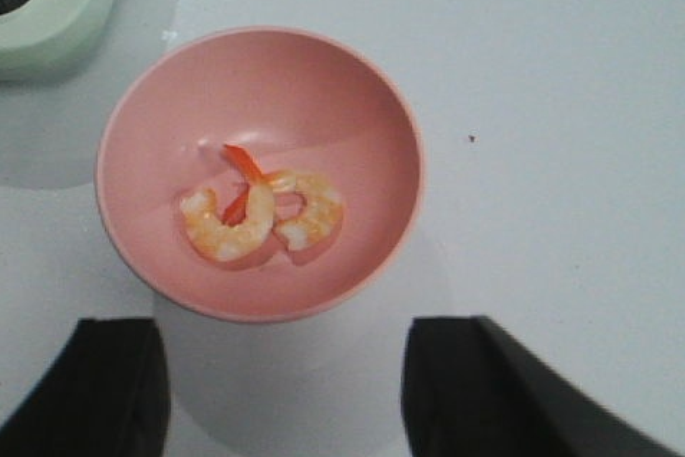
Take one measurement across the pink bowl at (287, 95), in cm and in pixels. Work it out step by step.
Real span: about 13.1 cm
Edge pixels: (131, 87), (389, 260)
Span in the image = sqrt((389 - 131)^2 + (260 - 87)^2) = 311 px
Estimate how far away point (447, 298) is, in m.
0.320
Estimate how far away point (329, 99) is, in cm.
32.8
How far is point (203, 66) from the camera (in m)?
0.320
